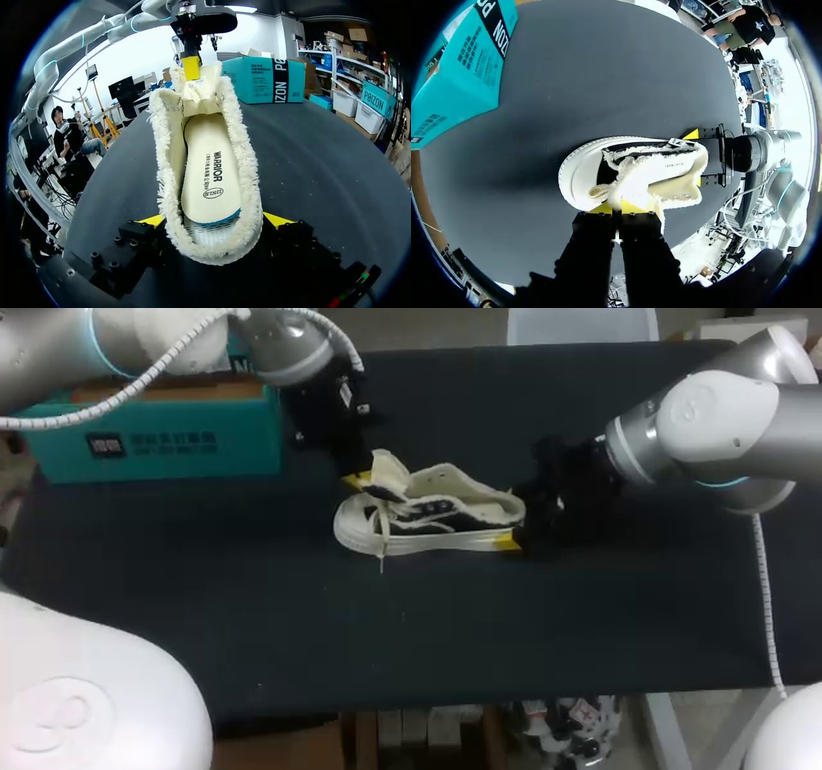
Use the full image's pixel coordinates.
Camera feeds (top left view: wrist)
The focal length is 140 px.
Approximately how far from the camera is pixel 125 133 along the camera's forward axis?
31.5 cm

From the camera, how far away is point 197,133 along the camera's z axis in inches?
5.54

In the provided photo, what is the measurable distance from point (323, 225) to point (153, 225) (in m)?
0.149

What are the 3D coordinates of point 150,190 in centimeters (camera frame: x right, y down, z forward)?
(-8.0, 3.5, 15.3)

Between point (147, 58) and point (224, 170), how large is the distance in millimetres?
3566

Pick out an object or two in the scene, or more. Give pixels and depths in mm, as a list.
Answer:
- insole [205,167]: 111 mm

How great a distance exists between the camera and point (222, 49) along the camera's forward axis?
6.617ft

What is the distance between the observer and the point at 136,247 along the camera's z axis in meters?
0.056

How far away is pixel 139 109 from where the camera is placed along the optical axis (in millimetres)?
1204

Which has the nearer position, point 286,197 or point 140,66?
point 286,197

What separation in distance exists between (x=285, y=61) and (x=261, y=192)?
39.5 cm

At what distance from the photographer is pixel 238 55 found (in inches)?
76.29

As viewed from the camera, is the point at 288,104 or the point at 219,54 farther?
the point at 219,54

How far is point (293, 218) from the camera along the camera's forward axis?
0.105 meters

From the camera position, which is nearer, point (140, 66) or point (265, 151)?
point (265, 151)

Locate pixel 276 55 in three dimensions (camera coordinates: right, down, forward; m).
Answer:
(1.248, -2.162, 1.828)

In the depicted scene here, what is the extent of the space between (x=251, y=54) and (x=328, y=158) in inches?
113.14

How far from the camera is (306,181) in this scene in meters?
0.134
